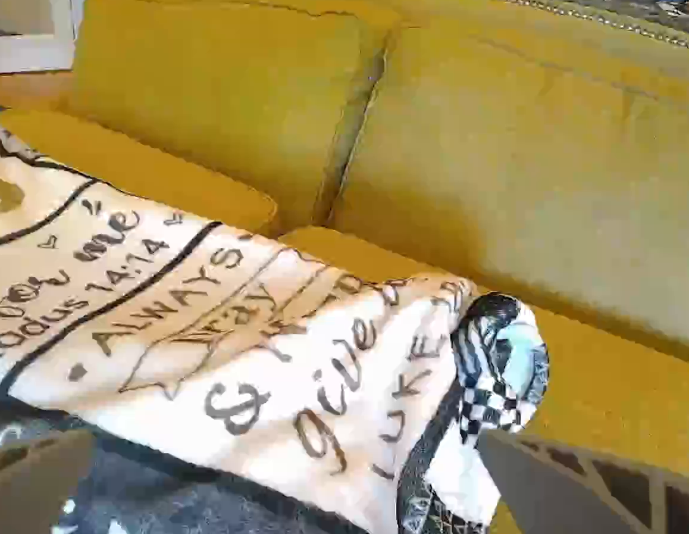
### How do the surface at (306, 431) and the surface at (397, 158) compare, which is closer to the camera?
the surface at (306, 431)

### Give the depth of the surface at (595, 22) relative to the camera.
about 86.8 cm

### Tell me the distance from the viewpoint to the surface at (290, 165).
about 88.2 cm

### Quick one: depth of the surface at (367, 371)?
about 39.1 cm

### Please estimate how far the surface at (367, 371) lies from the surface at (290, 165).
about 55.0 cm

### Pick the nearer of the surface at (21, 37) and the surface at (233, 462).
the surface at (233, 462)

